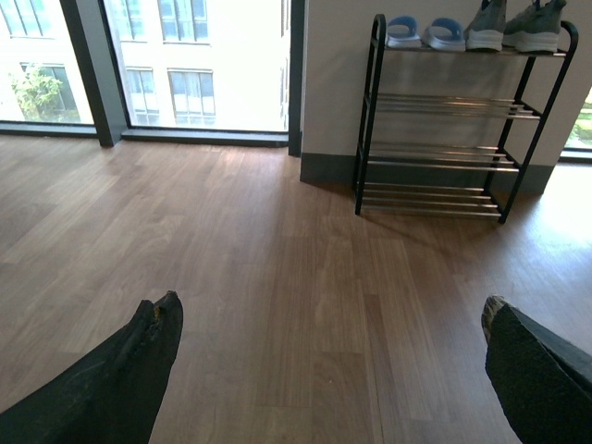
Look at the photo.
Measured from the camera, the point at (73,41) is 133.4 cm away.
From the camera's viewpoint, the closer of the point at (89,241) and the point at (450,374) is the point at (450,374).
In this image, the depth of the point at (173,240) is roughly 101.5 cm.
The camera depth at the point at (497,92) is 107.4 cm.
From where the picture was taken, the point at (518,210) is about 117.1 cm away.
